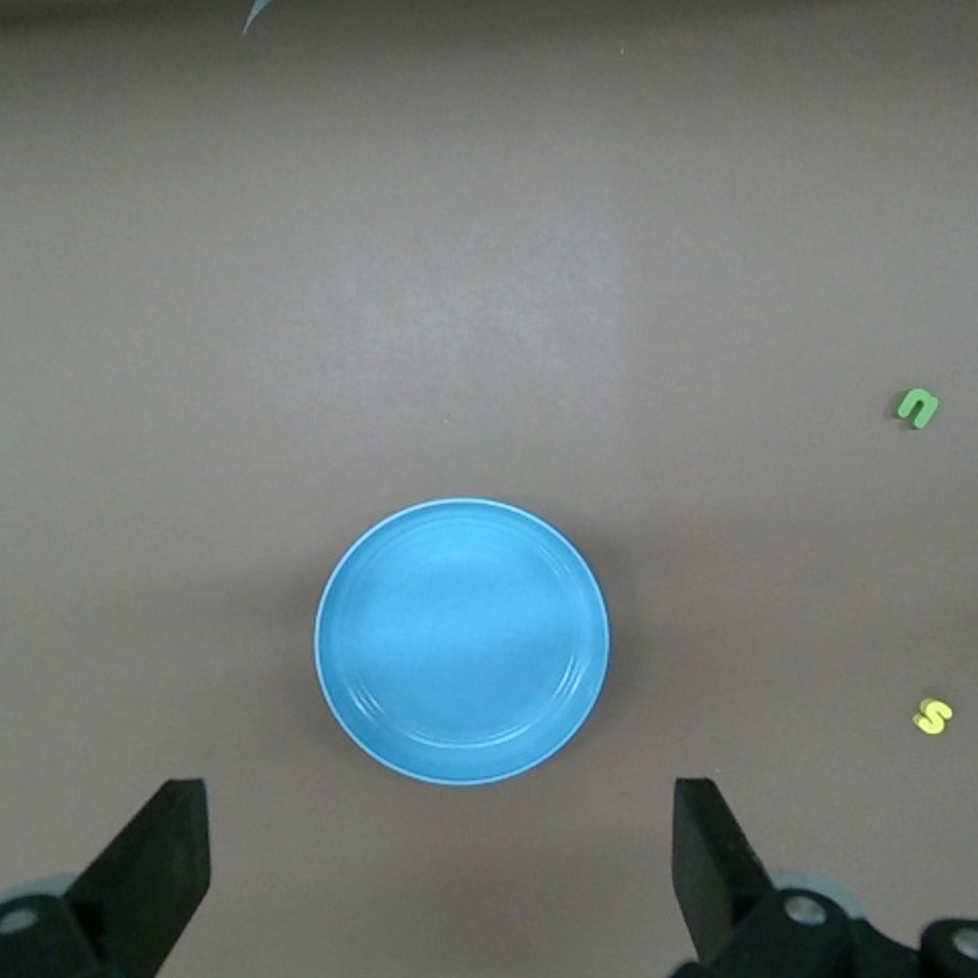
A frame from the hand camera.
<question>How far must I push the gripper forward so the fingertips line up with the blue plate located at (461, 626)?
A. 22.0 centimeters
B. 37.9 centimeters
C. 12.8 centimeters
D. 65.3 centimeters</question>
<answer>B.</answer>
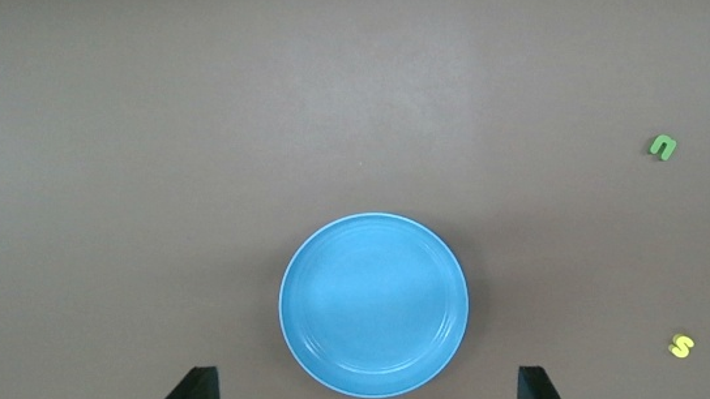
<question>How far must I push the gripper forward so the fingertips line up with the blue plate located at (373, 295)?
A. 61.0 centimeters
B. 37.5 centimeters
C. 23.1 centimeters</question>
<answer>B.</answer>
